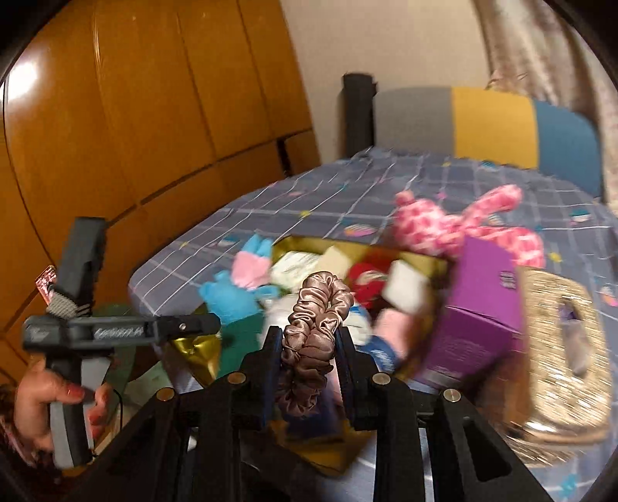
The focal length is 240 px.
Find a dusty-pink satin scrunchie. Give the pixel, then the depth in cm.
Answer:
(313, 336), 11.3 cm

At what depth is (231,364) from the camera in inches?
9.34

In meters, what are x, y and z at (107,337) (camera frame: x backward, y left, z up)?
(-0.103, 0.122, -0.041)

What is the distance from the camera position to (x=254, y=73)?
0.862 m

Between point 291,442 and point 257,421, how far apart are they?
0.459ft

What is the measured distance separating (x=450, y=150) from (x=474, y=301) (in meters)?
0.921

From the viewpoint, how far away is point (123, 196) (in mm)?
607

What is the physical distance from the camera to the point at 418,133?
2.636 feet

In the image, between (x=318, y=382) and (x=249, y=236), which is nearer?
(x=318, y=382)

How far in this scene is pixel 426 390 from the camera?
0.635 feet

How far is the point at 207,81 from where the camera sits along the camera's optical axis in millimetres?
705

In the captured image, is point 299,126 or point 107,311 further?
point 299,126

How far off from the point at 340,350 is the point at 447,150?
3.286 ft

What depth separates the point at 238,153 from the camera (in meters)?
0.966

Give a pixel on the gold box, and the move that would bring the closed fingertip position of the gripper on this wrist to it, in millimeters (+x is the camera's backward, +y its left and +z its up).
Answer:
(429, 260), offset (-152, -159, 50)

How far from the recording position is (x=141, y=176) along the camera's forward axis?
2.114 feet

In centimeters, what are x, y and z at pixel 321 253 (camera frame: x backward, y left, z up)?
(-40.0, -2.6, 2.7)

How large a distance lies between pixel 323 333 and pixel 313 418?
0.338 ft

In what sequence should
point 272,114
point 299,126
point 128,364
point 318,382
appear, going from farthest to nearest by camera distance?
point 299,126
point 272,114
point 128,364
point 318,382
